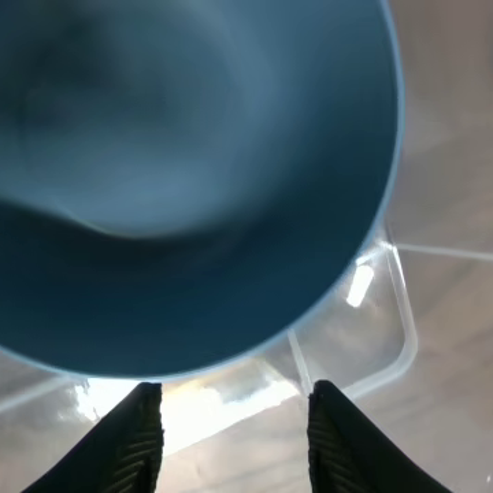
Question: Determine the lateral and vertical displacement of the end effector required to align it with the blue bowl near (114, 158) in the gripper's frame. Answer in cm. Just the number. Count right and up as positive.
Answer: [-4.6, 2.3]

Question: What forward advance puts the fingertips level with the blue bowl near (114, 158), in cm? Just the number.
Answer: 11.6

